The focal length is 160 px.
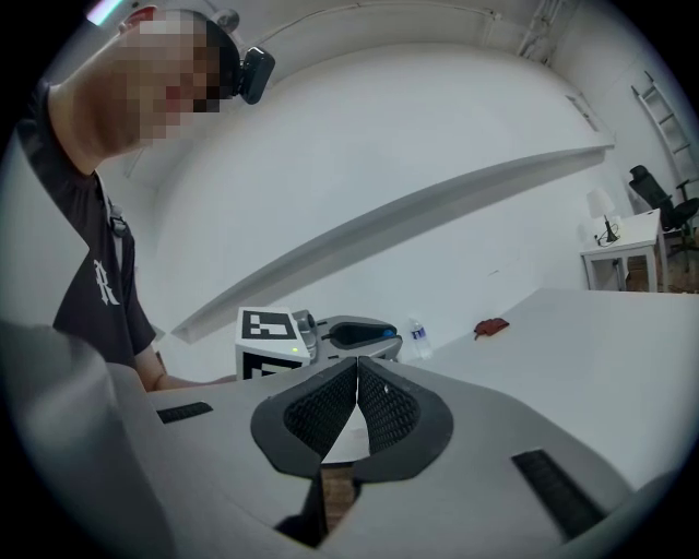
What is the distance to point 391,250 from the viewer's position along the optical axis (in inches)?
28.81

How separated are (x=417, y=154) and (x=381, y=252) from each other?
0.47m

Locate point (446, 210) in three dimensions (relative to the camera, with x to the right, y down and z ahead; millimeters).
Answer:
(456, -323, 702)

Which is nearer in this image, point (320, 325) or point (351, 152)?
point (320, 325)

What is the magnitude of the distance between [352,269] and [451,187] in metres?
0.62

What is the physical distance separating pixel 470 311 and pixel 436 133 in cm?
86.2

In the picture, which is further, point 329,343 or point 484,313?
point 484,313

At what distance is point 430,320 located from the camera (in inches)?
27.94

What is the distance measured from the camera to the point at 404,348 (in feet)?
2.37

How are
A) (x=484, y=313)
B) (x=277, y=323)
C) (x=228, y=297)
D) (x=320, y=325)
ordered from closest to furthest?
(x=277, y=323), (x=320, y=325), (x=484, y=313), (x=228, y=297)

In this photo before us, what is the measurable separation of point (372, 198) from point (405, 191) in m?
0.13

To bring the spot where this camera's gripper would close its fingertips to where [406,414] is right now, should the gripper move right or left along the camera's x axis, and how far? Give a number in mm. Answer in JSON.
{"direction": "right", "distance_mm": 31}

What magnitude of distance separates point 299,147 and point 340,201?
371 mm

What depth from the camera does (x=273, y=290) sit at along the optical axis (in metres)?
0.80

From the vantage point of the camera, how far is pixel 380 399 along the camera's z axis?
0.254ft

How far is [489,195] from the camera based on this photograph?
0.67 meters

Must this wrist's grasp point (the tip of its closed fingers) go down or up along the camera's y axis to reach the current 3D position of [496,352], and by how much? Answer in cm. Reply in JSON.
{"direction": "down", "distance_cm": 22.6}

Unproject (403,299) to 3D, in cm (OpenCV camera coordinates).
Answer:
(23.6, 10.3, 72.5)

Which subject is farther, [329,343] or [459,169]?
[459,169]

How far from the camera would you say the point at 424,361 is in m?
0.65

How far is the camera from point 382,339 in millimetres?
190

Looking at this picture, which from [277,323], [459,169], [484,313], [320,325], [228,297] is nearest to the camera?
[277,323]

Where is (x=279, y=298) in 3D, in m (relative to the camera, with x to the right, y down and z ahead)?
(-0.370, 0.111, 0.799)

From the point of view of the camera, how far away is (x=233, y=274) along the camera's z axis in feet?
2.22

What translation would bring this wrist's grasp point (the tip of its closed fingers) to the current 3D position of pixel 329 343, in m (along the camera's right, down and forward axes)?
(-0.019, 0.024, 0.076)

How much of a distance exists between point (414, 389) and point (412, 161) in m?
0.78

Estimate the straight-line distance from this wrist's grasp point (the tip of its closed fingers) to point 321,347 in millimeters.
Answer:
79
